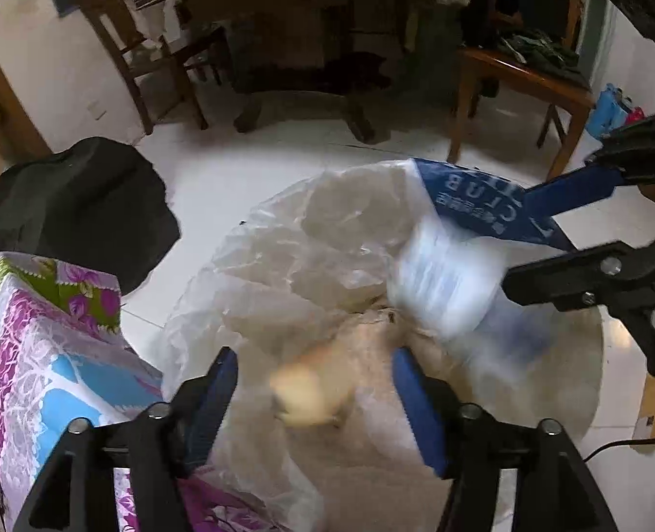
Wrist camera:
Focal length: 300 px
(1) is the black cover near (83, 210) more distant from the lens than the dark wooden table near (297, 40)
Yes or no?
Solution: no
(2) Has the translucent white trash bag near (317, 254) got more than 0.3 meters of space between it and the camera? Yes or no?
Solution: no
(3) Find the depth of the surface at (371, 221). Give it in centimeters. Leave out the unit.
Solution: 24.2
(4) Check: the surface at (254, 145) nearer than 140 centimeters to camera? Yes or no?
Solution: yes
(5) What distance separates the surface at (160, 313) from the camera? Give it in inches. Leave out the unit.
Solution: 28.5
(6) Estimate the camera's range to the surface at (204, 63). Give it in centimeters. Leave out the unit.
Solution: 124.4
